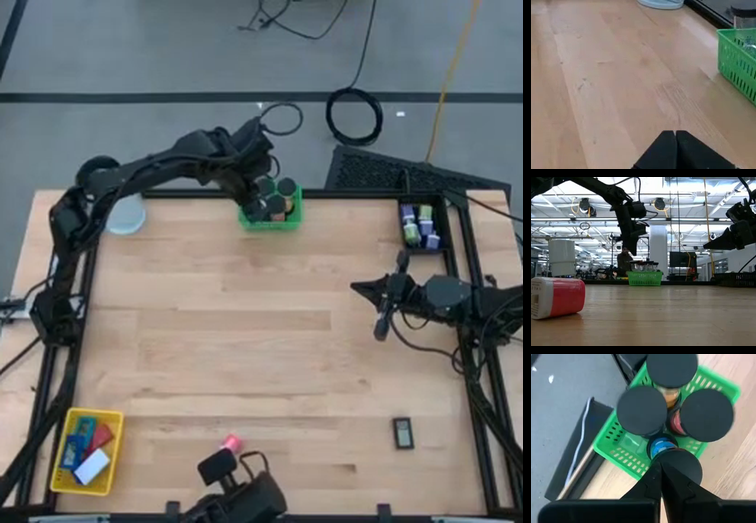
From this vantage point, how far off is the spot at pixel (601, 39)?
A) 933 mm B) 1860 mm C) 468 mm
-> C
What's the range from the camera to the spot at pixel (617, 96)?
A) 341 mm B) 580 mm
-> A
What distance separates the spot at pixel (639, 117) from the spot at pixel (552, 148)?
A) 95 mm B) 185 mm
-> A
Give me the range from the camera to the spot at pixel (694, 51).
A) 997 mm B) 2145 mm C) 464 mm
-> C
Judging from the image, how far is the spot at pixel (575, 81) from the spot at pixel (601, 39)?
A) 72 mm B) 130 mm C) 237 mm
-> B
how far is the spot at pixel (617, 96) from the spot at pixel (694, 51) in real life
A) 336 mm B) 633 mm C) 1195 mm D) 178 mm
-> D
